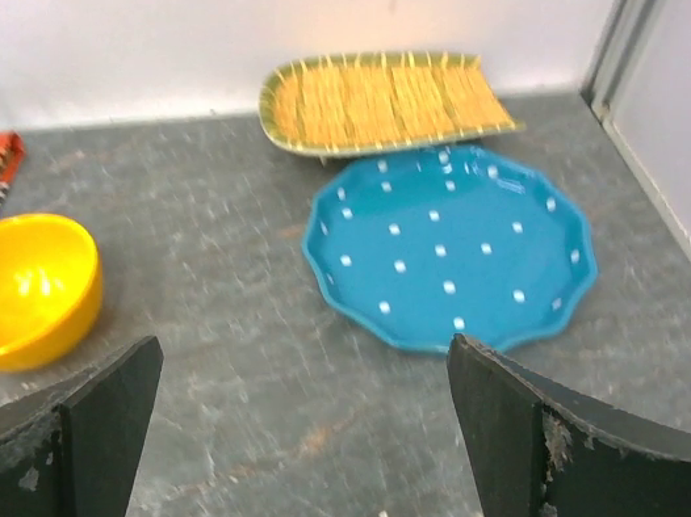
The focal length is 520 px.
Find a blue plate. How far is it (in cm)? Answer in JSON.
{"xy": [436, 243], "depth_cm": 37.3}
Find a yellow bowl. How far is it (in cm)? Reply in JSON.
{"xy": [11, 297], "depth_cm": 34.7}
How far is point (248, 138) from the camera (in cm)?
48.4
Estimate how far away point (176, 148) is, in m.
0.481
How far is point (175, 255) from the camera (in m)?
0.396
